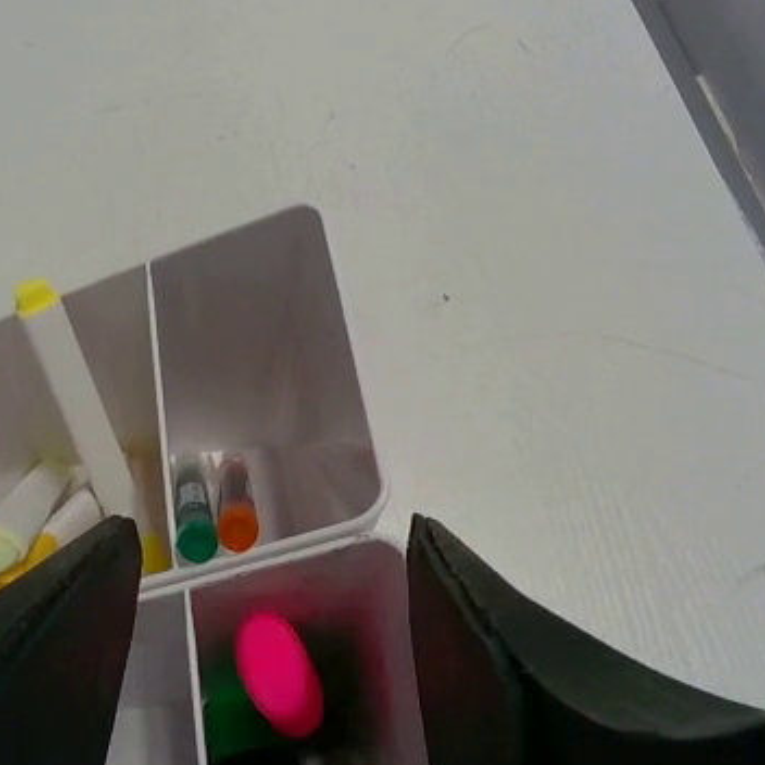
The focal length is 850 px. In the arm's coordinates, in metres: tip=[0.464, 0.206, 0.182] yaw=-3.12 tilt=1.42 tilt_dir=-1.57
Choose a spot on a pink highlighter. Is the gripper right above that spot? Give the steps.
Pink highlighter: at (279, 676)
Spot straight below the gripper: (250, 644)
Error right in the image ~ 0.007 m
Error up in the image ~ -0.008 m
Image right, in the arm's axes = (cos(yaw), sin(yaw)) = (cos(-3.12), sin(-3.12)) = (-1.000, -0.022)
Image up, in the arm's axes = (-sin(yaw), cos(yaw)) = (0.022, -1.000)
Move = error right * image right + error up * image up = 0.007 * (-1.000, -0.022) + (-0.008) * (0.022, -1.000) = (-0.007, 0.008) m
New position = tip + move = (0.464, 0.206) + (-0.007, 0.008) = (0.457, 0.214) m
Length of the move = sqrt((-0.007)**2 + 0.008**2) = 0.011 m
Lined up (within 0.02 m)? 0.011 < 0.02, so yes
